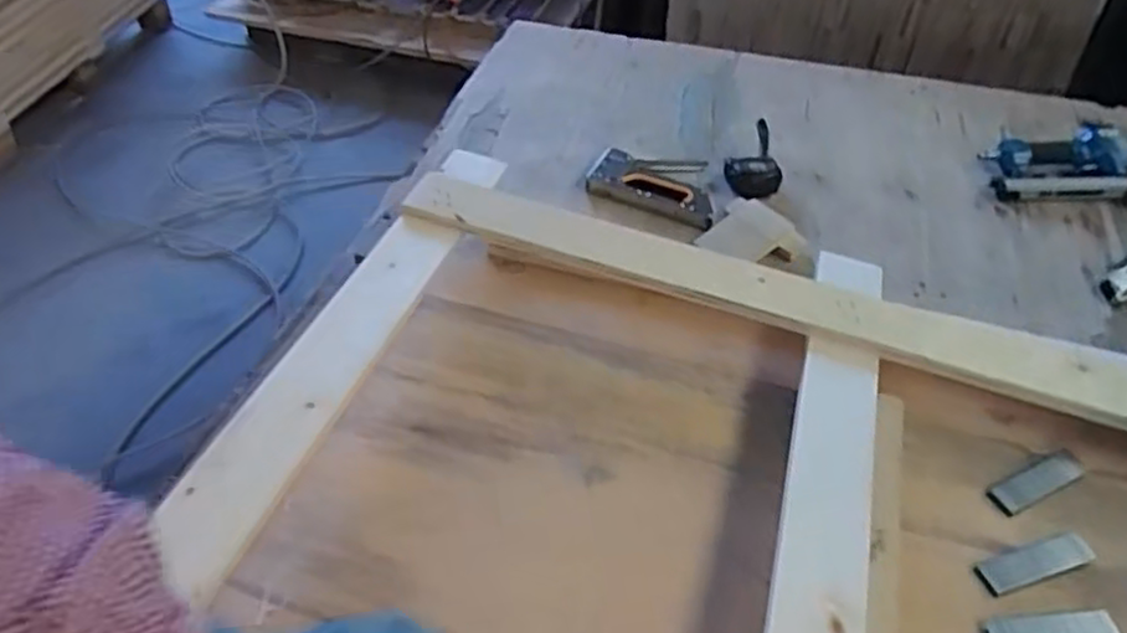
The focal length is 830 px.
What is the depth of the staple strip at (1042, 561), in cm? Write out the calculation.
Edges: (982, 581), (1087, 543)
Real size ~ 9.6 cm
Apparent size = sqrt((1087 - 982)**2 + (581 - 543)**2) = 112 px
Depth = focal length * real size / apparent size = 830 * 9.6 / 112 = 71.1 cm
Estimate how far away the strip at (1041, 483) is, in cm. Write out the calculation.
Edges: (995, 504), (1076, 458)
Real size ~ 8.6 cm
Apparent size = sqrt((1076 - 995)**2 + (504 - 458)**2) = 93 px
Depth = focal length * real size / apparent size = 830 * 8.6 / 93 = 76.8 cm
